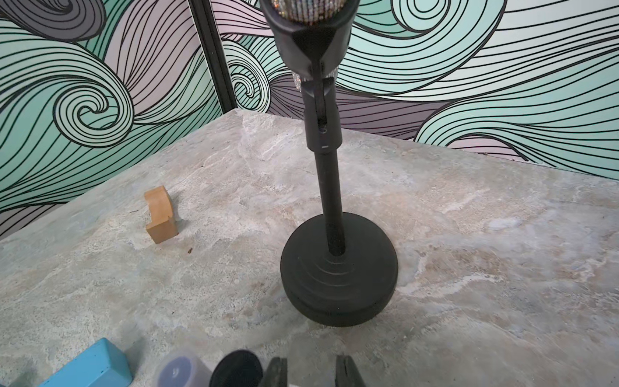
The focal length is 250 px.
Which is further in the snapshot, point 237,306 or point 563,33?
point 563,33

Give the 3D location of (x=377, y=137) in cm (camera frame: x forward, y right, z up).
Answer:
(32.9, 9.0, 7.0)

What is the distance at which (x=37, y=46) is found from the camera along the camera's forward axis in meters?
0.307

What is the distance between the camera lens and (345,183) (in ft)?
0.923

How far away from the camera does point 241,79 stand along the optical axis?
0.496 m

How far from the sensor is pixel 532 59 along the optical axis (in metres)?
0.265

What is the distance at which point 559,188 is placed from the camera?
0.247 metres

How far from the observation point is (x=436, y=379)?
16.4 centimetres

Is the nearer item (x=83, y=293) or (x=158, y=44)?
(x=83, y=293)

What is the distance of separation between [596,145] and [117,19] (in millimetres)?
645

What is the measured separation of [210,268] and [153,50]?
15.52 inches

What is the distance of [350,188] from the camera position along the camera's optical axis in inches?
10.87

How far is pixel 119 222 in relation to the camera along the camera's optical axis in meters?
0.274

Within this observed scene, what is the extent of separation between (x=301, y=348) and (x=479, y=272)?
0.494 feet

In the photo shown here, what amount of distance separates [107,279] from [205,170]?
0.145m

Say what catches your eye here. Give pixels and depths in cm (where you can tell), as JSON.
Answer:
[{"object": "wooden block", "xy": [160, 213], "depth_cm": 25.6}, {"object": "microphone stand", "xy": [339, 285], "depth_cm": 19.4}, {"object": "black lipstick", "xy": [236, 381]}, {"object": "lavender lipstick", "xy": [177, 381]}]

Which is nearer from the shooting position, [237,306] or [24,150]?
[237,306]

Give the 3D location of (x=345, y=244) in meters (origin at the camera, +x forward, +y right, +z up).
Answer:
(0.213, 0.030, -0.039)
